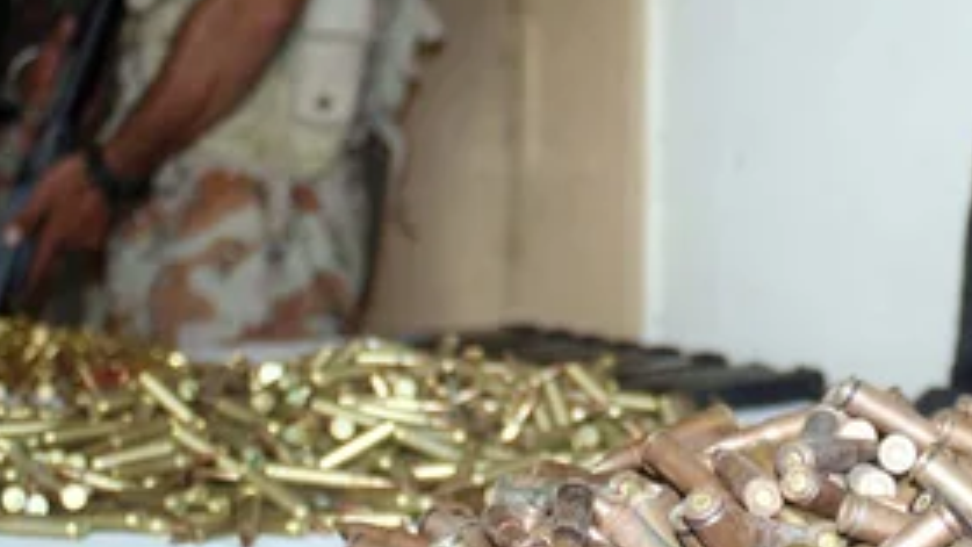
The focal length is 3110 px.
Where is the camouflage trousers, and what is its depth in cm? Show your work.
Location: (245, 256)
Endpoints: (106, 283), (374, 228)
Apparent size = sqrt((374 - 106)^2 + (283 - 228)^2) = 274 px
Physical size: about 28.4 cm
Distance from the camera = focal length * physical size / apparent size = 3110 * 28.4 / 274 = 322.4 cm
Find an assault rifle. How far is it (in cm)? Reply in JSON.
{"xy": [64, 109], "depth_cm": 335.8}
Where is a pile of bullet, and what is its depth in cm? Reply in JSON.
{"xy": [256, 447], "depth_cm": 231.1}
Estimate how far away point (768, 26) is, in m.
3.126
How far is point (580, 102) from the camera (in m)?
3.438
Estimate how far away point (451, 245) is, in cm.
373.3
